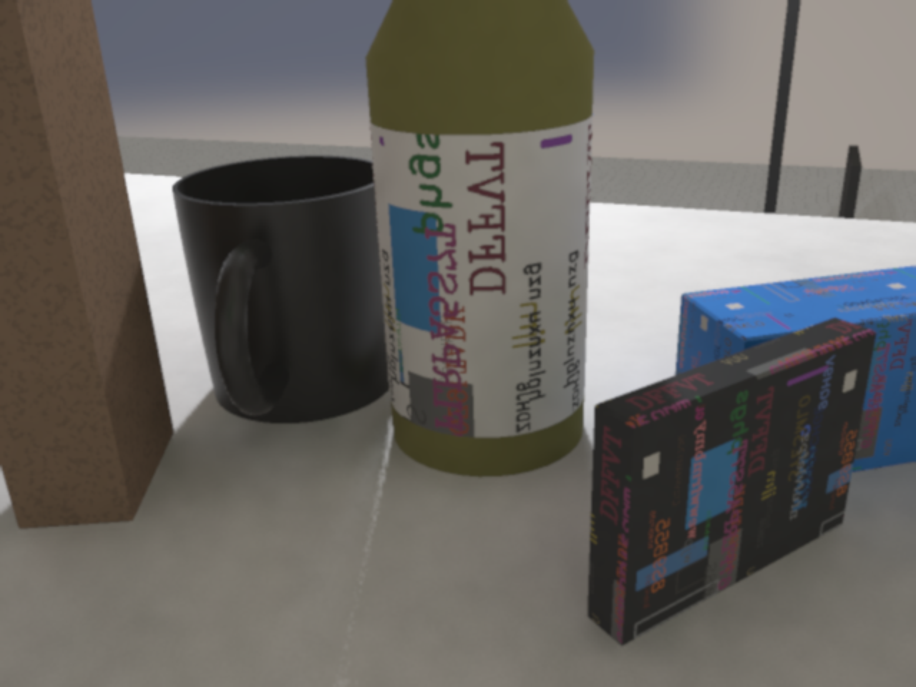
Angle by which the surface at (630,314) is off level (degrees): 0°
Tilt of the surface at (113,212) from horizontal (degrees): 90°
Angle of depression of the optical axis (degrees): 24°
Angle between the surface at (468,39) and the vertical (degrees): 30°
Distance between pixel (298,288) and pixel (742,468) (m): 0.159 m
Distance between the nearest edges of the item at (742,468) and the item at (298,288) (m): 0.117 m
